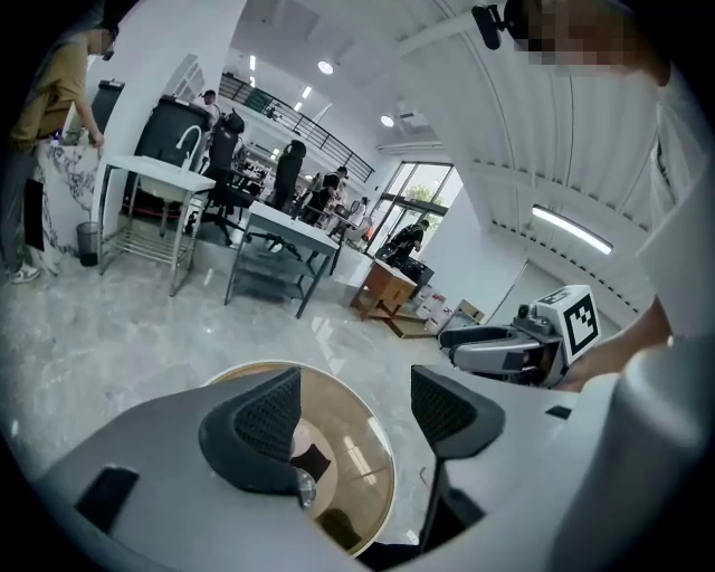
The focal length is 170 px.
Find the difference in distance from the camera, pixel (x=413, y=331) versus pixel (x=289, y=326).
1.34 metres

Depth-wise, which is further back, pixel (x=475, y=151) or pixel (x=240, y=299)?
pixel (x=475, y=151)

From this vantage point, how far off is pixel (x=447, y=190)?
5.11 metres

